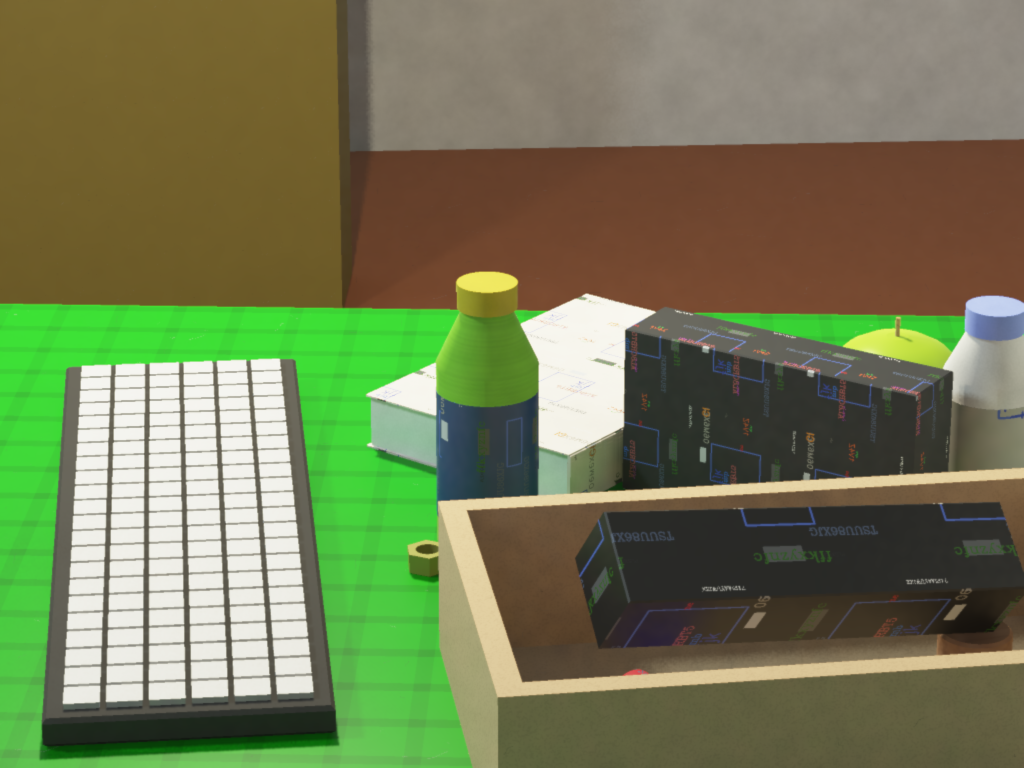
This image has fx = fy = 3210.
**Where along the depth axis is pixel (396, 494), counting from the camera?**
5.5 feet

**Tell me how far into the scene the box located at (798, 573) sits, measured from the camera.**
4.6 feet

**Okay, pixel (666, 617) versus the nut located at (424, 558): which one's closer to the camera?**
pixel (666, 617)

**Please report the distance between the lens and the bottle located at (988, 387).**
5.3 feet

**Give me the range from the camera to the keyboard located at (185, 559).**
5.2 feet

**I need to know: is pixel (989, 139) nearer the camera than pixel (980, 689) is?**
no

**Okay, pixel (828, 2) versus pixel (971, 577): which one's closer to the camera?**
pixel (971, 577)

